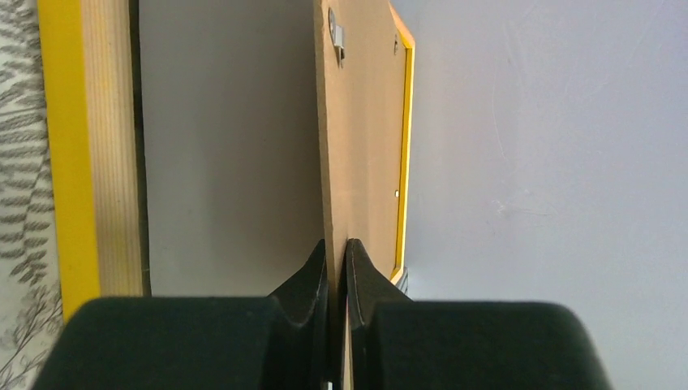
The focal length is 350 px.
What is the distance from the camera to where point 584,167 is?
47.9 cm

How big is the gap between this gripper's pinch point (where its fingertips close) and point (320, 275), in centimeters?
5.0

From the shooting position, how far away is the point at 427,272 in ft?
2.110

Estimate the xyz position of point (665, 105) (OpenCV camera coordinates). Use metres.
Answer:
(0.389, -0.114, 0.420)

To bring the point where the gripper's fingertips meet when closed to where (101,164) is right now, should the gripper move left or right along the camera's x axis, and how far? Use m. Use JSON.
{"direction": "left", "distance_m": 0.084}

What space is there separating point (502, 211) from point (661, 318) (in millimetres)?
278

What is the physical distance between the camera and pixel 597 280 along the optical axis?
53.3 centimetres

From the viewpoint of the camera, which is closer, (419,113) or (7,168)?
(7,168)

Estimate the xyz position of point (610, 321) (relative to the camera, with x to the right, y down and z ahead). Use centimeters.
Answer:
(42.0, 19.4, 54.7)

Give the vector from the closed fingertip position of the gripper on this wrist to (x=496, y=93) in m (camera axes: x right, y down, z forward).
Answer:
(0.212, -0.164, 0.332)

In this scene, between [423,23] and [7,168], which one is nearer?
[7,168]

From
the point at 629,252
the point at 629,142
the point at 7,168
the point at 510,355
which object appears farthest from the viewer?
the point at 629,252

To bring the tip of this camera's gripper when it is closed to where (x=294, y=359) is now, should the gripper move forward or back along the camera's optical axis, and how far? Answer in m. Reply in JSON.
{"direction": "back", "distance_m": 0.101}

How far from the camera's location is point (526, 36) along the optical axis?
443 mm

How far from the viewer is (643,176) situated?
45.7 centimetres

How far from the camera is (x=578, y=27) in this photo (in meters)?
0.420

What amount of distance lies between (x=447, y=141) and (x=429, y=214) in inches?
5.07

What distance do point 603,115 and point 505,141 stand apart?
0.119m

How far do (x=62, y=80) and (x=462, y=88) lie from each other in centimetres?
47.7

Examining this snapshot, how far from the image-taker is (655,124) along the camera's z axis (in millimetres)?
431

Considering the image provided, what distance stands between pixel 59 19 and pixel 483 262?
60.8 centimetres

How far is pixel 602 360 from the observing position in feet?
1.888

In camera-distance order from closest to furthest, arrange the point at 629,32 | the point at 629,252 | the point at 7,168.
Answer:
the point at 7,168, the point at 629,32, the point at 629,252

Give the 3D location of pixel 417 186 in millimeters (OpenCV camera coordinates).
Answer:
(119, -20, 579)

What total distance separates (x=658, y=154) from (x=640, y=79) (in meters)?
0.101

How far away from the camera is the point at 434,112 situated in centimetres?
52.0

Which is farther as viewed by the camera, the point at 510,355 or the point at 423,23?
the point at 423,23
